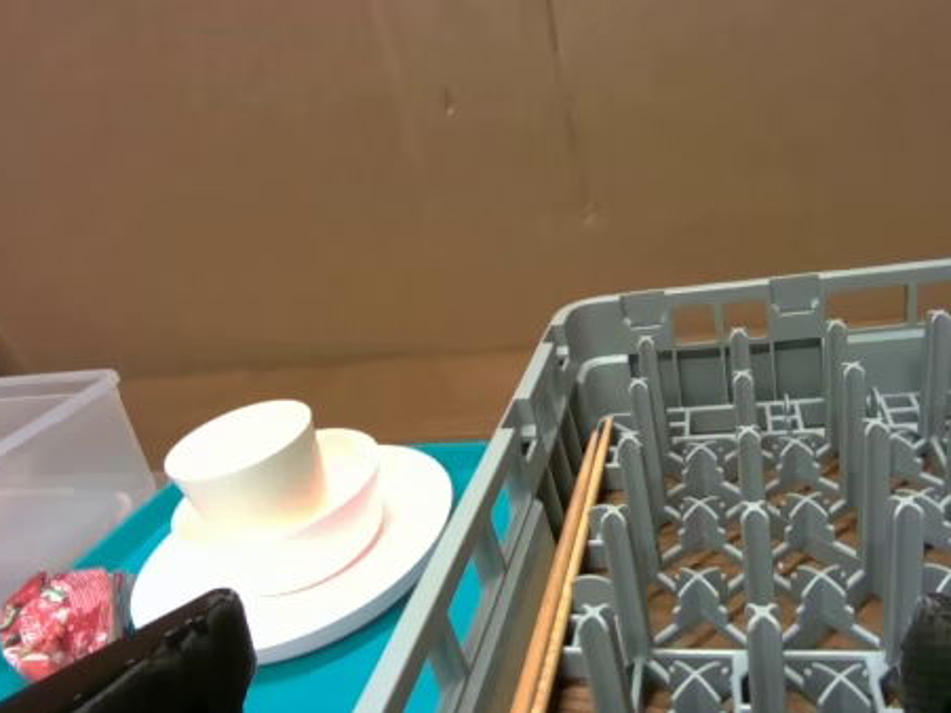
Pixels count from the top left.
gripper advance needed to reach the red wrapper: 8.3 inches
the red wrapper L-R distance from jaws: 11.2 inches left
